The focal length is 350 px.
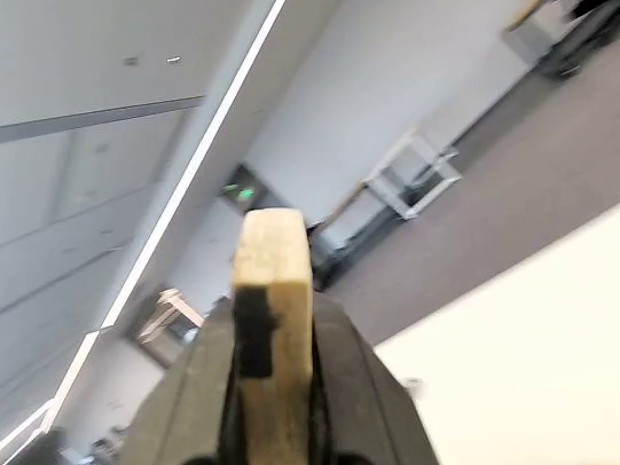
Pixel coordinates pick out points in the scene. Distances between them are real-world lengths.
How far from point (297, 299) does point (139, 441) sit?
34 mm

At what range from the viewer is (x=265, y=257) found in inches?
2.62

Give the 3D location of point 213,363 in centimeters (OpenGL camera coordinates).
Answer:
(-1.9, -2.5, -6.5)

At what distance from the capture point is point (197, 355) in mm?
67

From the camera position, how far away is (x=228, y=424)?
0.06m

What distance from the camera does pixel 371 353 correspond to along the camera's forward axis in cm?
7.0

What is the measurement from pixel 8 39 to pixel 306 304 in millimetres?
2161

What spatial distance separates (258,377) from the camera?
2.49 inches

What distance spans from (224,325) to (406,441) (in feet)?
0.14

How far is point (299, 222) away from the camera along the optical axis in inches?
3.16

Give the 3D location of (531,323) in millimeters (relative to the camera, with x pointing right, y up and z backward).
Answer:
(243, -101, -391)

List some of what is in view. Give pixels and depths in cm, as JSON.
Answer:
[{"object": "leg", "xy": [272, 257], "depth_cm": 6.7}]

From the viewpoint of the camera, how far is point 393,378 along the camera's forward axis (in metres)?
0.07

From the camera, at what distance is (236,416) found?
63 millimetres
